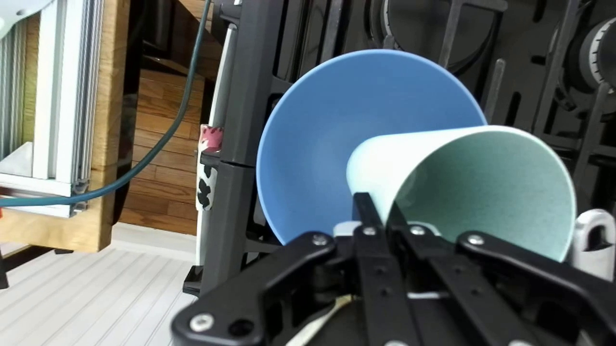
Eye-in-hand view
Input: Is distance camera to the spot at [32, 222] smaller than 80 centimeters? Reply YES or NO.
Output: YES
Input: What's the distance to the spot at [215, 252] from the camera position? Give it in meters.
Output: 0.327 meters
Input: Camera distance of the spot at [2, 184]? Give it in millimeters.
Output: 353 millimeters
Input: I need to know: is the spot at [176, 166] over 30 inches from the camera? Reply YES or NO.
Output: YES
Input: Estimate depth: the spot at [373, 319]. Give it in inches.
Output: 3.0 inches
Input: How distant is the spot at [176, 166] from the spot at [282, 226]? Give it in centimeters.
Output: 107.1 centimeters
